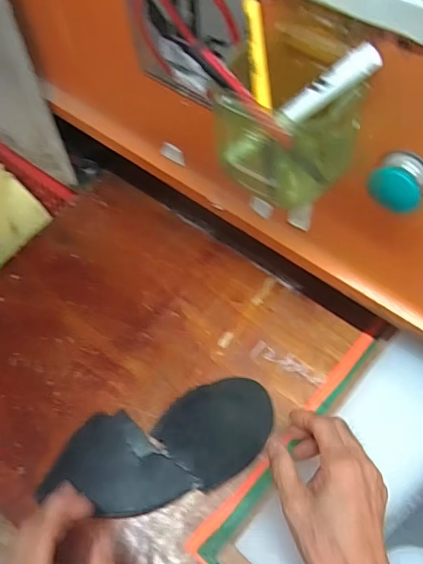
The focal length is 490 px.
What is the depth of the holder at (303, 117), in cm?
34.1
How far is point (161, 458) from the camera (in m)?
0.509
